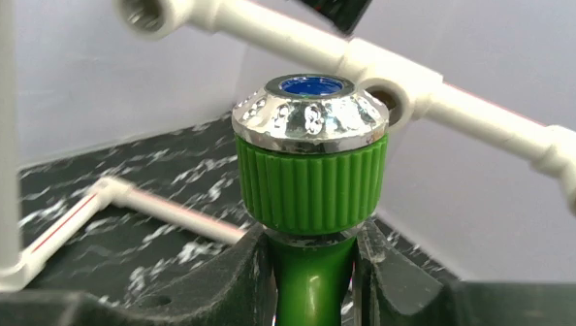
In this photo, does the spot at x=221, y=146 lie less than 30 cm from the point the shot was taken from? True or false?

false

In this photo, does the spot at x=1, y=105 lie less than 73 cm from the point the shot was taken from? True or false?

true

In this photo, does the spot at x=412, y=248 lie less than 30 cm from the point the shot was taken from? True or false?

false

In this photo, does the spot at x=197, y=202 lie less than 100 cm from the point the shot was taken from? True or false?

true

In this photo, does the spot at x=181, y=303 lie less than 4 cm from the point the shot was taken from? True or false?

false

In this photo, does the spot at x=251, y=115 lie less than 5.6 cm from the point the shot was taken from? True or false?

false

